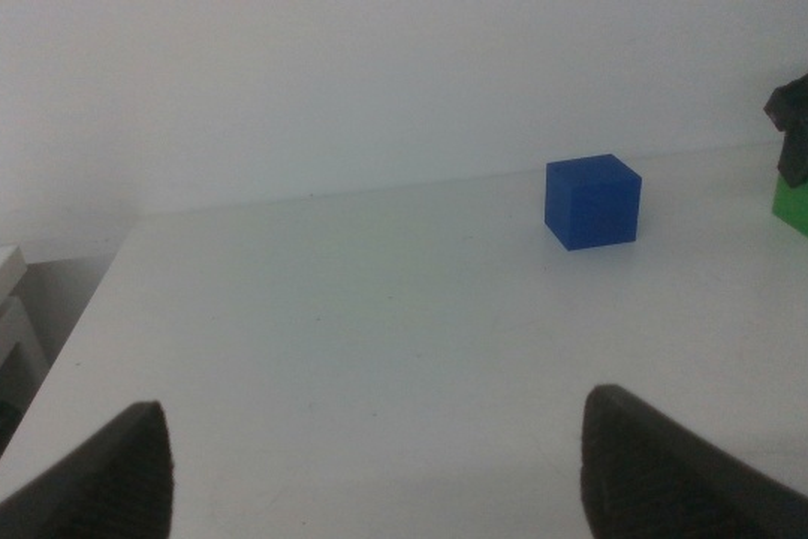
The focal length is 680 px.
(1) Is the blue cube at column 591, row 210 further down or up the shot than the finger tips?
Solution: In the shot, the blue cube at column 591, row 210 appears further up.
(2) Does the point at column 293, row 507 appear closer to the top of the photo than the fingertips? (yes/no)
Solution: No.
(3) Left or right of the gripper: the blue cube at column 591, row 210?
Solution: To reach the blue cube at column 591, row 210, the hand has to go right.
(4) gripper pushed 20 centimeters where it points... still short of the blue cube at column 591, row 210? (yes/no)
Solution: Yes.
